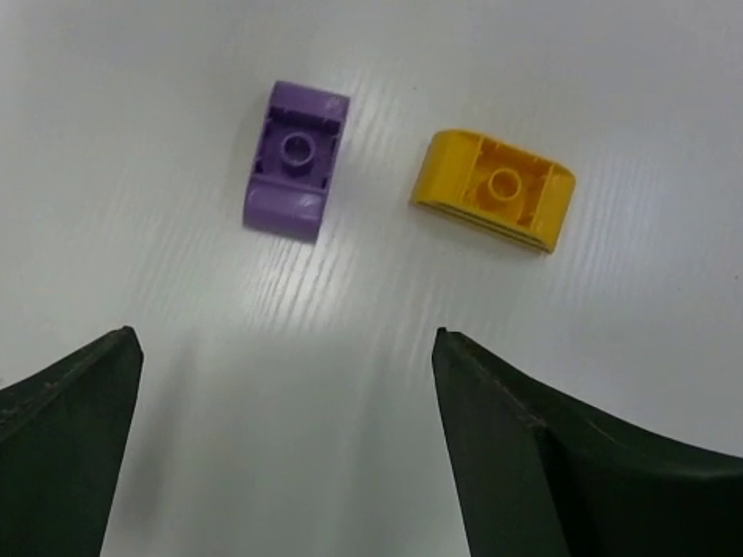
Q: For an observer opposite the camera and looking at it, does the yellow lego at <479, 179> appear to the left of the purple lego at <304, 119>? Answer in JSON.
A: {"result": "yes"}
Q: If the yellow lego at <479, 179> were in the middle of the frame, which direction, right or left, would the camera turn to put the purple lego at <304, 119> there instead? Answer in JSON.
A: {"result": "left"}
